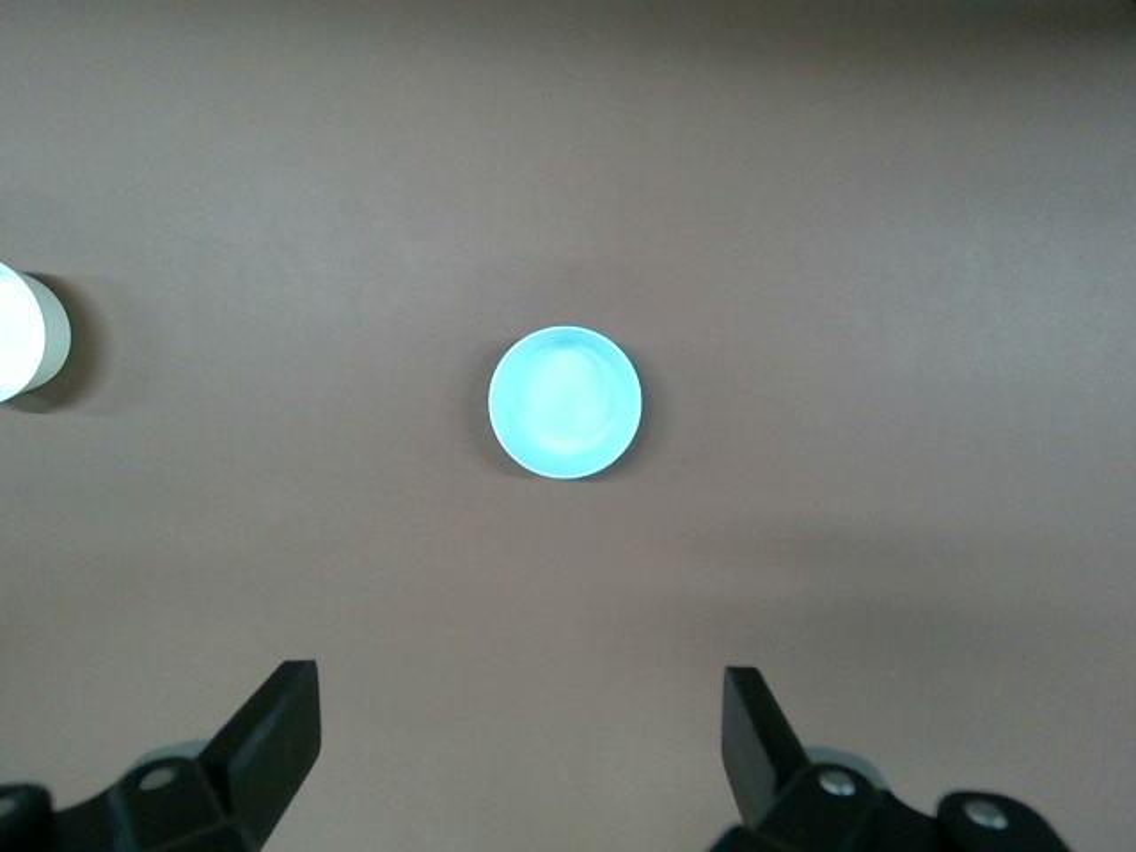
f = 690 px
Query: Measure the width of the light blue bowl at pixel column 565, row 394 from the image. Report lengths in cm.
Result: approximately 12.3 centimeters
